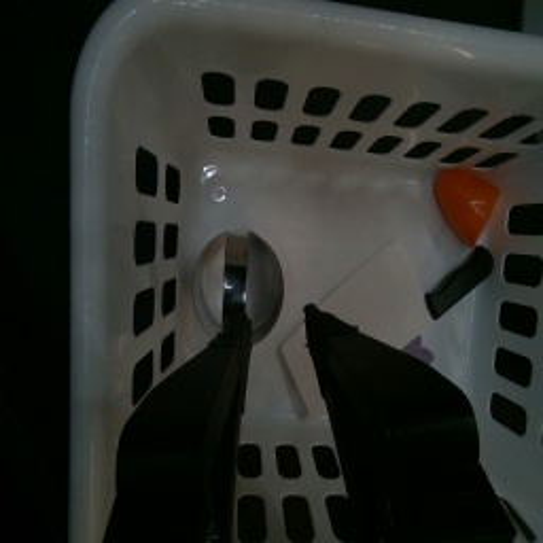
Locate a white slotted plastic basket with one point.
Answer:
[149,85]

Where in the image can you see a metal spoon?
[240, 278]

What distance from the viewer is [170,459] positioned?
0.07 m
